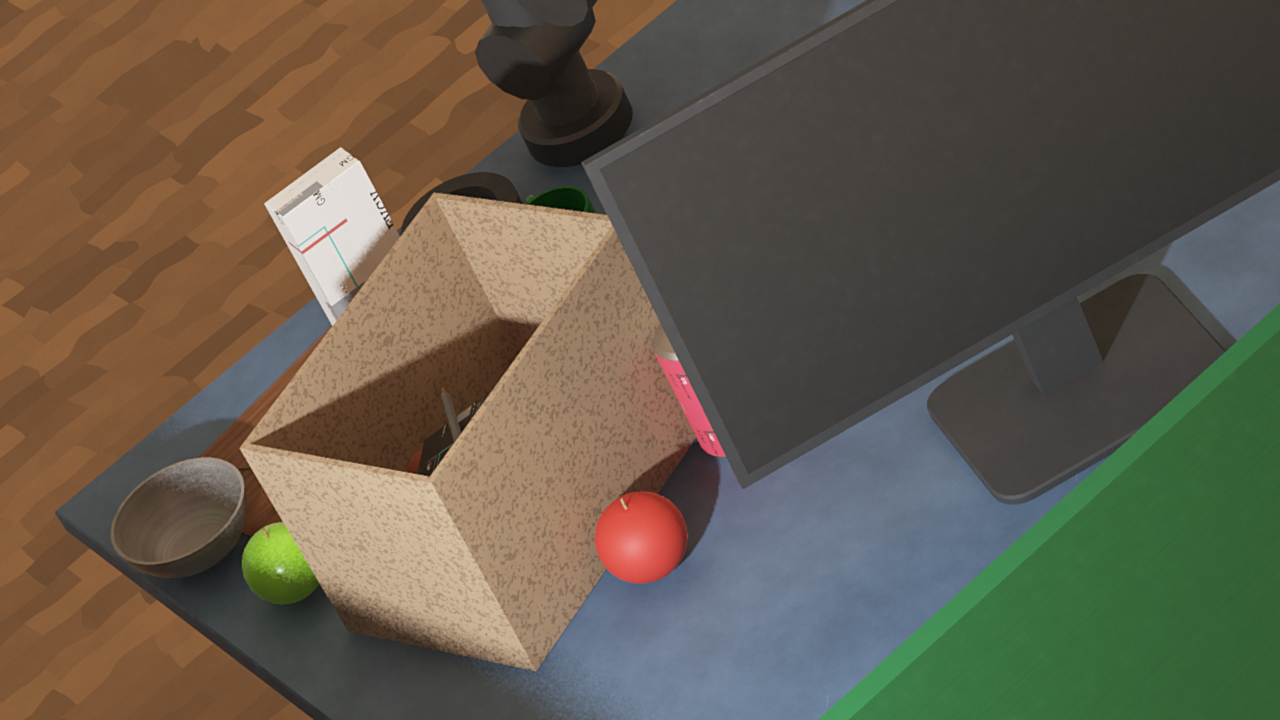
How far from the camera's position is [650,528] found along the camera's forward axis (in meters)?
3.416

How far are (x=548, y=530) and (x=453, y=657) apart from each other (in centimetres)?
14.5

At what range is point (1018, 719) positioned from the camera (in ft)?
10.132

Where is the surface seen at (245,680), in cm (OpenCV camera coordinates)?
(-45.2, 36.7, 489.2)

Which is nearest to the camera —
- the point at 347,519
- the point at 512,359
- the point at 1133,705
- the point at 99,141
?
the point at 1133,705

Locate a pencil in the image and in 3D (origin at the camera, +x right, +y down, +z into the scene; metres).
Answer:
(450,415), at (-0.154, 0.045, 3.473)

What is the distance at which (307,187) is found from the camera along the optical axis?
147.46 inches

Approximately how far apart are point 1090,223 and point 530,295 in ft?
1.680

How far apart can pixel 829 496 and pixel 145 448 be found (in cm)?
70.5

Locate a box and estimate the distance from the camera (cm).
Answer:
(334, 229), 376.1 cm

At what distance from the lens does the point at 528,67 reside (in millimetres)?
3833

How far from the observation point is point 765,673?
3.337 m

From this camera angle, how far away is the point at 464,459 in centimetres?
332.3

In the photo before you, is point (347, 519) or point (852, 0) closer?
point (347, 519)

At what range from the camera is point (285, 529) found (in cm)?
357.4

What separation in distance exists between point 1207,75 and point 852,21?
1.051 ft

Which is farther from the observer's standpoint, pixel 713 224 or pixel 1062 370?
pixel 1062 370

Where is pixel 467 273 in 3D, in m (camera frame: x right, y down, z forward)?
(-0.146, -0.073, 3.607)

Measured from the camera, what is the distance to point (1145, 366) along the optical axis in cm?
341.9
